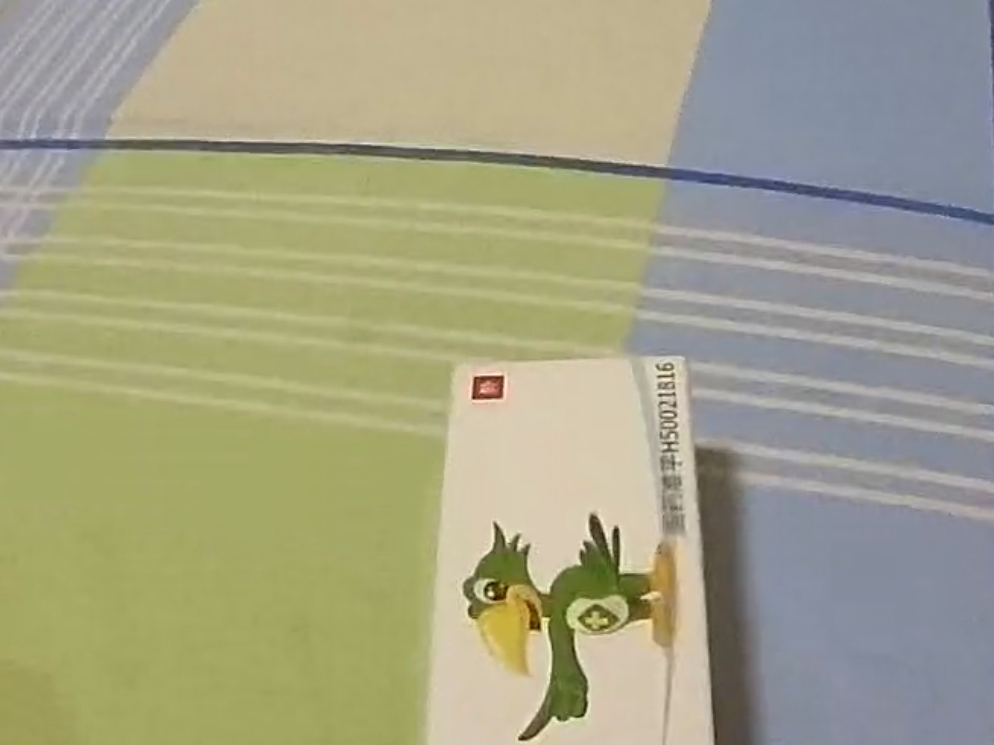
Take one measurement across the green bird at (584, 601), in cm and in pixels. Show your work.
Real span ≈ 2.6 cm
Edge pixels: (484, 644), (672, 565)
Span in the image = √((672 − 484)² + (644 − 565)²) = 204 px
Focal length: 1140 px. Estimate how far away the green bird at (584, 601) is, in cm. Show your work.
Distance from the camera = focal length × real span / span in the image = 1140 × 2.6 / 204 = 14.5 cm
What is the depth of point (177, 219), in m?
0.245
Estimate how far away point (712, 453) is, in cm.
20.6
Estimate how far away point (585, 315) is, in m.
0.225
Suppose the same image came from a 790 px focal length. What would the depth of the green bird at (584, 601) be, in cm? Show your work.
Distance from the camera = focal length × real span / span in the image = 790 × 2.6 / 204 = 10.1 cm
